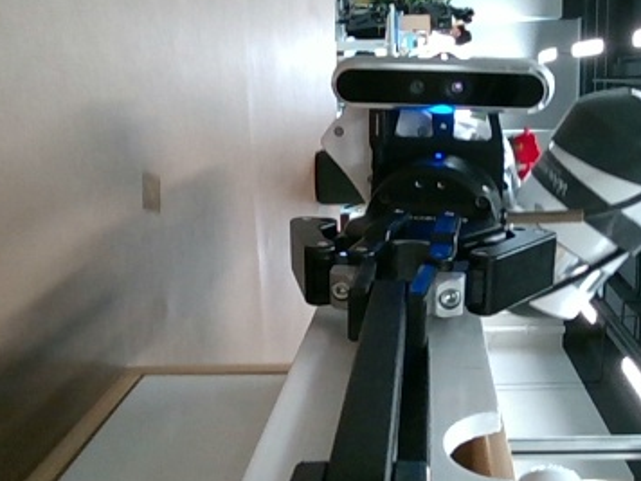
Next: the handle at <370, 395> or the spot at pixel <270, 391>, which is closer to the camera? the handle at <370, 395>
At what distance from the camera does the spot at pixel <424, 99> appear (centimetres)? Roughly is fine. 32 cm
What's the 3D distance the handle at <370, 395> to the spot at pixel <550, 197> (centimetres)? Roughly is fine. 36 cm
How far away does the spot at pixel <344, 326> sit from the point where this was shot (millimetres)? 280 mm
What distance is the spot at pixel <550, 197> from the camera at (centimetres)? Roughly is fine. 49 cm
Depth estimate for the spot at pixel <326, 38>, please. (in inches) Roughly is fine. 54 in
